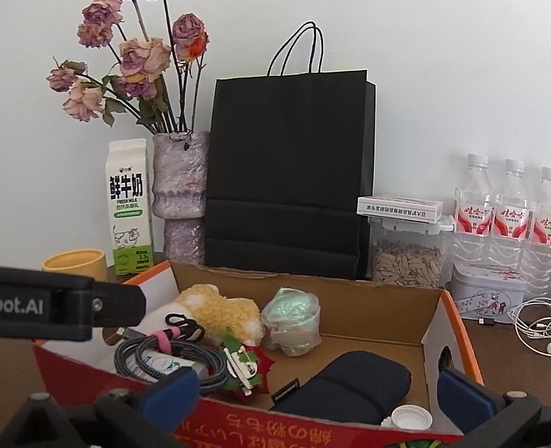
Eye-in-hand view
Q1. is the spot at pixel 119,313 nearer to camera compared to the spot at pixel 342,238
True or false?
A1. True.

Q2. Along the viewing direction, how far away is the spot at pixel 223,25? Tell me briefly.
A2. Estimated at 65.5 cm.

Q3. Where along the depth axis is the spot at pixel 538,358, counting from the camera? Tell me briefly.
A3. About 32.4 cm from the camera.

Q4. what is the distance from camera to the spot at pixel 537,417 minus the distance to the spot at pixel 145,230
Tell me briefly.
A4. Estimated -54.9 cm.

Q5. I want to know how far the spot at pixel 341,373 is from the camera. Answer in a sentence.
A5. It's 27.5 cm away.

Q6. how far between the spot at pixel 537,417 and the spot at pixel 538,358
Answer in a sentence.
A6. It comes to 36.8 cm.

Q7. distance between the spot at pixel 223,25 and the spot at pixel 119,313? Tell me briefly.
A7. Straight line: 67.6 cm.

